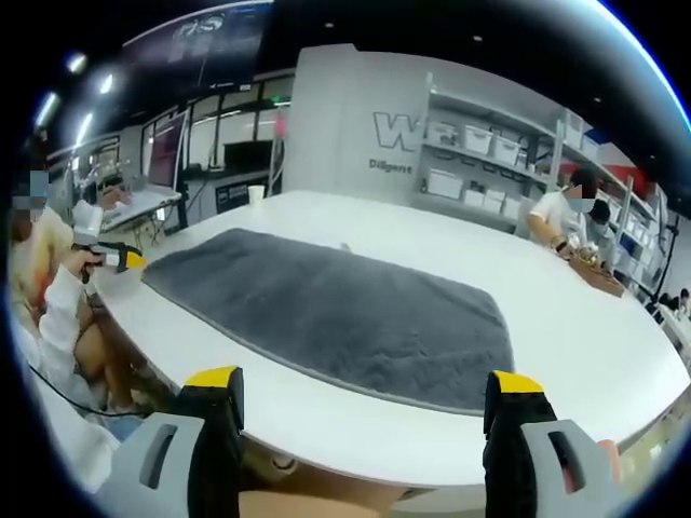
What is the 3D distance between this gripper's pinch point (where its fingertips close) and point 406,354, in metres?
0.172

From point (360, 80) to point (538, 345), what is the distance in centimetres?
312.8

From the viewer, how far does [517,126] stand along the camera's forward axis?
1.727m

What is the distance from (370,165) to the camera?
2.650 m

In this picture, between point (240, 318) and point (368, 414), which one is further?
point (240, 318)

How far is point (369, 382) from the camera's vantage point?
238 millimetres

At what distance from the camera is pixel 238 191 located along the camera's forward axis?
7.049 feet

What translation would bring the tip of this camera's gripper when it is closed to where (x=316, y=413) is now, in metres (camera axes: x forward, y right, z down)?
(0.070, -0.053, 0.093)

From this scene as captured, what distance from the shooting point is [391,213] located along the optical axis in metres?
0.999

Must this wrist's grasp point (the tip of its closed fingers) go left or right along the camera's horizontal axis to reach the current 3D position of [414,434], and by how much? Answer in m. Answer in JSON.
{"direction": "right", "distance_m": 0.046}

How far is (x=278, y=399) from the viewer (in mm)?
204

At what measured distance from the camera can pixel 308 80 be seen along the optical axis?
217.2 centimetres

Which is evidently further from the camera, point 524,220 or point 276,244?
point 524,220

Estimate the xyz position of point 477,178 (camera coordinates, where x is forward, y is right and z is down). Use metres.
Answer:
(2.400, 1.492, -1.134)

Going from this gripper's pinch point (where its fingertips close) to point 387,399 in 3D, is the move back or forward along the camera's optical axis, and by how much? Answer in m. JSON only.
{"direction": "forward", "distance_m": 0.094}

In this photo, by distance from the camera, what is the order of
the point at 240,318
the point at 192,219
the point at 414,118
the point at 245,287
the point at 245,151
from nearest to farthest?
the point at 240,318, the point at 245,287, the point at 192,219, the point at 414,118, the point at 245,151

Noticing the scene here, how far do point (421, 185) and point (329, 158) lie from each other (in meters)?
1.212

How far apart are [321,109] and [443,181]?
1780mm

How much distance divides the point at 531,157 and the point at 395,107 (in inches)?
73.52

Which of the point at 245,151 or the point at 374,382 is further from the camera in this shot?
the point at 245,151

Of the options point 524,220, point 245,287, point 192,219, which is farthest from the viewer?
point 192,219

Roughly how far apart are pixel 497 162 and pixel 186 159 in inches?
218.11

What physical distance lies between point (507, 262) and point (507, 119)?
2.141 m

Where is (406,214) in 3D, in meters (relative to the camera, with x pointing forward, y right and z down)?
(1.041, 0.230, -0.261)

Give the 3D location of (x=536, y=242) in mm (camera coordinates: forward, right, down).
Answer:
(1112, 1125, -172)

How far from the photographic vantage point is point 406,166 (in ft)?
8.429

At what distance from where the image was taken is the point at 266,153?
8.521 ft
